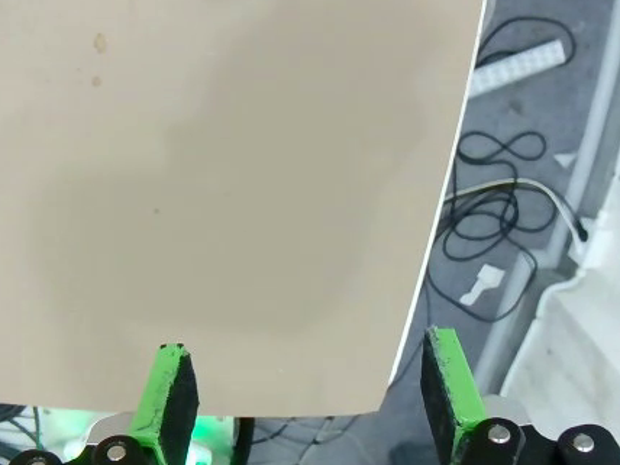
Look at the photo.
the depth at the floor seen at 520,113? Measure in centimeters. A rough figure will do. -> 136 cm
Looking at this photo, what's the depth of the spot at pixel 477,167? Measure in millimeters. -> 1415 mm
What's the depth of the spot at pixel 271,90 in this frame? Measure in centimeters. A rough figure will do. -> 30 cm
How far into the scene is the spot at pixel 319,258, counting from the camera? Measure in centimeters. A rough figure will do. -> 35 cm
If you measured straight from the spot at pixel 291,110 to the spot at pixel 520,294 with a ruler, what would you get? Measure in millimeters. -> 1527 mm
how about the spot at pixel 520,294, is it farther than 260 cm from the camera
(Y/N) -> N
